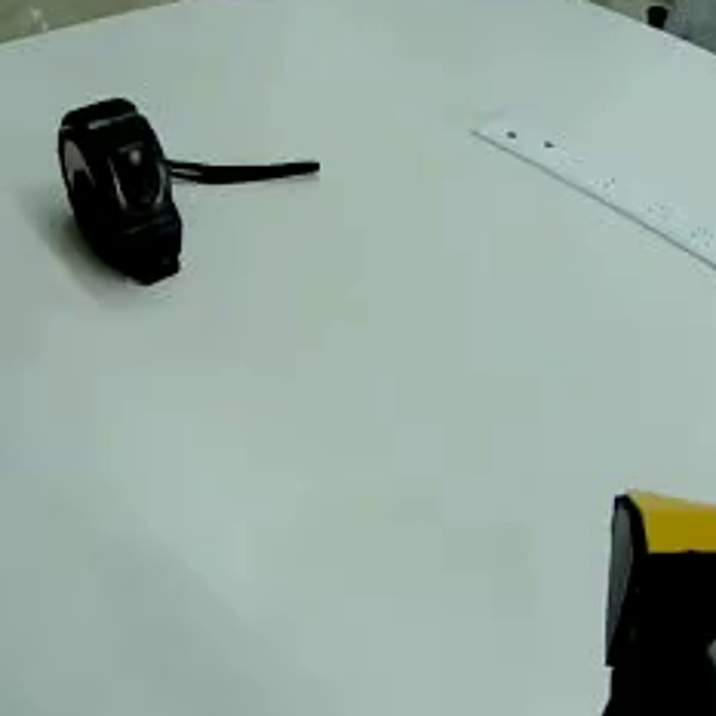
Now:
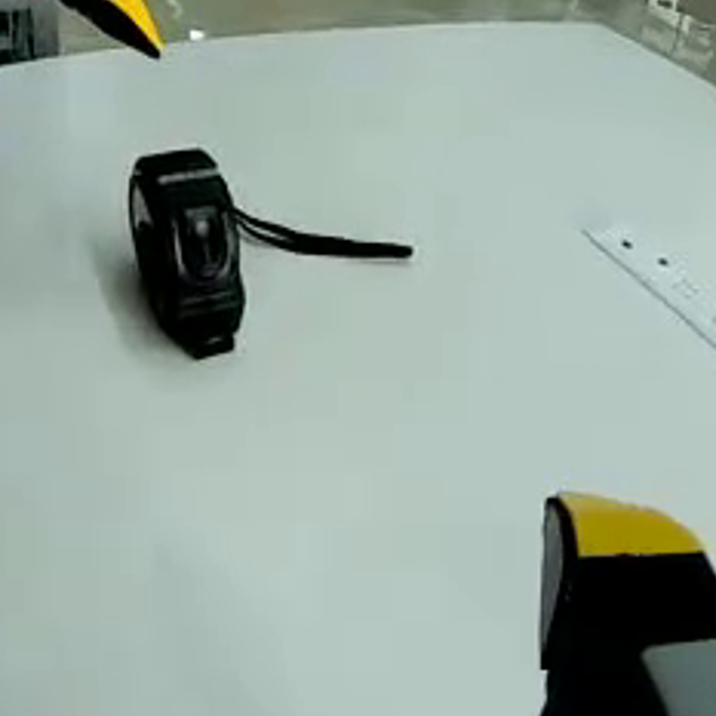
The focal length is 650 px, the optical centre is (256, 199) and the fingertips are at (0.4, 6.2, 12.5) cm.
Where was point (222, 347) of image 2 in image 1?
[170, 269]
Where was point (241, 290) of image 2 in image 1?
[177, 215]
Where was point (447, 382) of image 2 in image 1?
[375, 271]
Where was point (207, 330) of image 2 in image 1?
[156, 253]
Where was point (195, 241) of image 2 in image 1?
[131, 172]
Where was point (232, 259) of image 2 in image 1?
[164, 188]
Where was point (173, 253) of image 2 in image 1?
[112, 189]
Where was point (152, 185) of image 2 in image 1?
[83, 133]
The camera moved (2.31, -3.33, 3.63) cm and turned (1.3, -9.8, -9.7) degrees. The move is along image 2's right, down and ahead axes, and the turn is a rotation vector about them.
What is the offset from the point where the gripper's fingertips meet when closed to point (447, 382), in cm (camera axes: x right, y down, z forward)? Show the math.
In image 1: (375, 271)
Lens distortion: too large to triangulate
Depth ~ 33.1 cm
Right of the camera ~ 10.3 cm
Down from the camera ~ 9.9 cm
From the fingertips = (right, down, depth) - fingertips = (10.3, 9.9, 33.1) - (0.4, 6.2, 12.5) = (9.9, 3.7, 20.6) cm
If I closed now, would that point be between the fingertips? no
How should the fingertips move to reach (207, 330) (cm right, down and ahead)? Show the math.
In image 1: (156, 253)
Lens distortion: small
With the camera's turn undone = (156, 253) rotated by (-1.3, 9.8, 9.7) degrees = (259, 259)
Parallax in y = 259 - 330 = -71 px
Pixels from centre = 259 - 199 = 60 px
Depth = (focal length * move down - pixels from centre * move ahead) / parallax = (650 * (-3.33) - 60 * 3.63) / (-71) = (-2164.5 - 217.8) / (-71) = -2382.3 / (-71) = 33.6 cm
Right of the camera = (x - centre x) * depth / focal length = (207 - 256) * 33.6 / 650 = -2.5 cm
Down from the camera = (y - centre y) * depth / focal length = (330 - 199) * 33.6 / 650 = 6.8 cm
From the fingertips = (right, down, depth) - fingertips = (-2.5, 6.8, 33.6) - (0.4, 6.2, 12.5) = (-2.9, 0.6, 21.1) cm
If I closed now, would that point be between the fingertips? no
